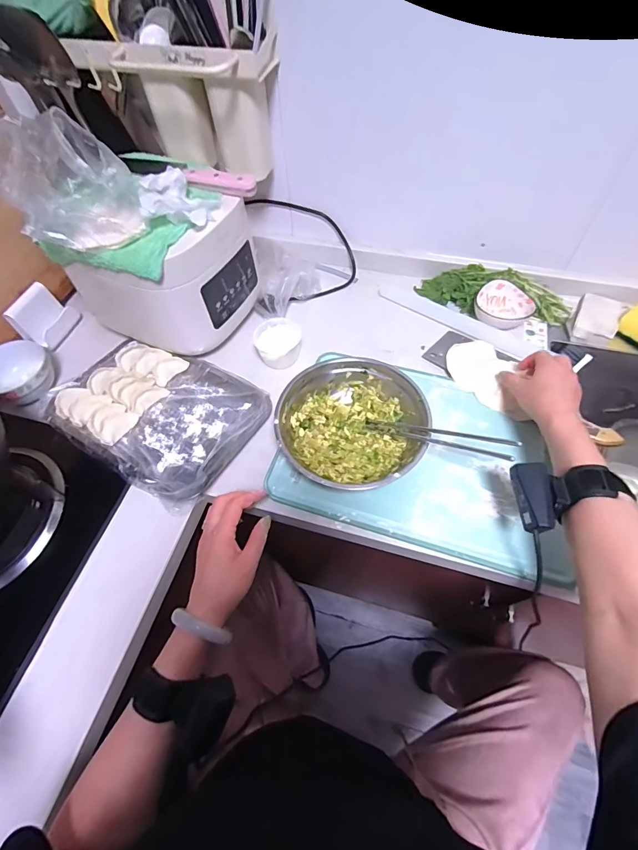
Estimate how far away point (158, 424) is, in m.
0.555
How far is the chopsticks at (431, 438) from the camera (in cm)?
48.0
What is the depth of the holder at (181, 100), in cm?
56.3
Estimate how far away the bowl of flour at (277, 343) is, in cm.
63.1
